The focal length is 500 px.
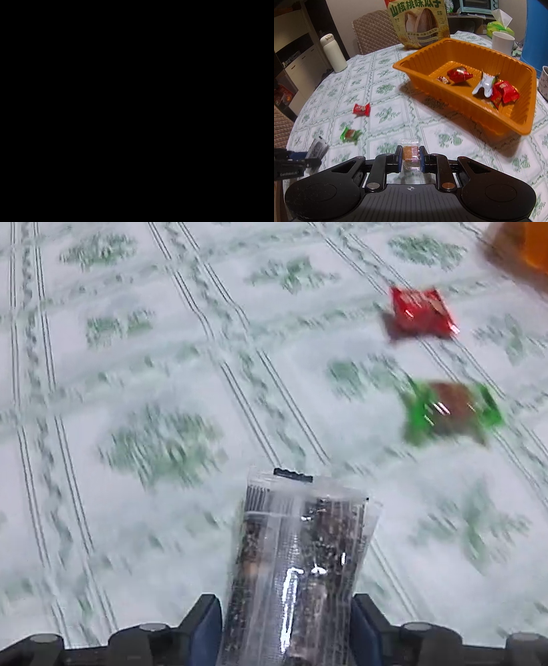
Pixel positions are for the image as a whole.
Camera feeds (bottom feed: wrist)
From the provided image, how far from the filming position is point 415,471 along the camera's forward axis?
8.07 inches

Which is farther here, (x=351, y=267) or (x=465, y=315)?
(x=351, y=267)

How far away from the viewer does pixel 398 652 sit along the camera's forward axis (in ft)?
0.32

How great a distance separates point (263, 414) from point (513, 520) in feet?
0.39

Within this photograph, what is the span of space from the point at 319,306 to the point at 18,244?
231 mm

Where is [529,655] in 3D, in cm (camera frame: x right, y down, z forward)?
(4.8, 3.9, 7.8)

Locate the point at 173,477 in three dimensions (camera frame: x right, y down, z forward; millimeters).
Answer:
(-41, 13, 202)

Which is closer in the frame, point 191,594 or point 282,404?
point 191,594

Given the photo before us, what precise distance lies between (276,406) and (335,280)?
0.10 meters

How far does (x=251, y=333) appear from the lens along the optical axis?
0.825ft

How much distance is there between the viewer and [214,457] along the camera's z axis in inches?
8.16

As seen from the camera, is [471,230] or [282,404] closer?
[282,404]

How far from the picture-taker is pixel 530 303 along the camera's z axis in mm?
279

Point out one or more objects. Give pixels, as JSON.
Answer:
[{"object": "clear dark-speckled snack packet", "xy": [300, 570]}]

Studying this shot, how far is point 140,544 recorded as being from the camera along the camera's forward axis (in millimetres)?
184

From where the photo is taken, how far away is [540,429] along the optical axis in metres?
0.22

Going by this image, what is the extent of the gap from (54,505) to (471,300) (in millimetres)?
253

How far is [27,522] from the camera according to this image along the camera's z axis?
188 mm
